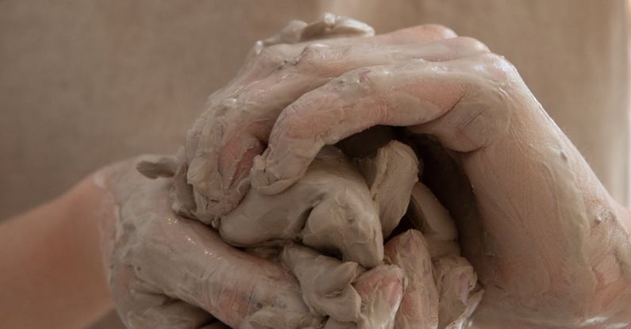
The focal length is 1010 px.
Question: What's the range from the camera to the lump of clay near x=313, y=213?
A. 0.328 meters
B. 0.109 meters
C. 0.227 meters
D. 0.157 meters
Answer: A

